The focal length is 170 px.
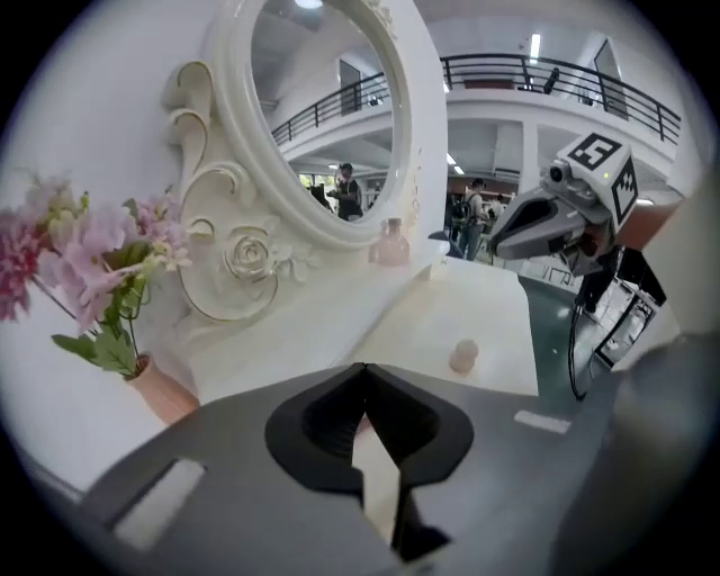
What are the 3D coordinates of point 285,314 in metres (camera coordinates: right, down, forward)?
(-0.116, 0.043, 0.233)

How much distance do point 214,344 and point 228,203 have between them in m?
0.17

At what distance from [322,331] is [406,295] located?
0.975ft

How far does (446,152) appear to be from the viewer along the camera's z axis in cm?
87.4

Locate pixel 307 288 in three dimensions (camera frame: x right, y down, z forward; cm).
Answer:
(-9.4, 0.5, 27.3)

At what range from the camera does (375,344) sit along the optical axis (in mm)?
299

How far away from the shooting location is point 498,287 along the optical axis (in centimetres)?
47.7

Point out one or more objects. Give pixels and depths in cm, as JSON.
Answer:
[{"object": "pale pink knob", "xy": [461, 358], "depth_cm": 22.7}]

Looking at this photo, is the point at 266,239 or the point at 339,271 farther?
the point at 339,271

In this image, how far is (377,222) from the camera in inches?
15.20

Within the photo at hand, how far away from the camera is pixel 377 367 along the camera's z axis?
100 mm

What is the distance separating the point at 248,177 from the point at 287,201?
0.06 m

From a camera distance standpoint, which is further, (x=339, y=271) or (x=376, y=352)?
(x=339, y=271)

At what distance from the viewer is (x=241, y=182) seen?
0.14 m

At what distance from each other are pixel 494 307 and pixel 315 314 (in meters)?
0.44

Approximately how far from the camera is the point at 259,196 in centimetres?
16.9

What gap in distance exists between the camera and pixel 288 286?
0.24 m
